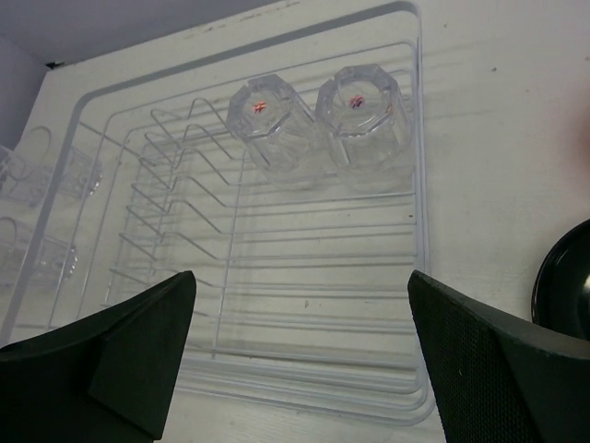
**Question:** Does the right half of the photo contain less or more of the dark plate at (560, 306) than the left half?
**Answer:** more

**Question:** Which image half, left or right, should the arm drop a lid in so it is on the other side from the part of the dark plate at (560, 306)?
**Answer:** left

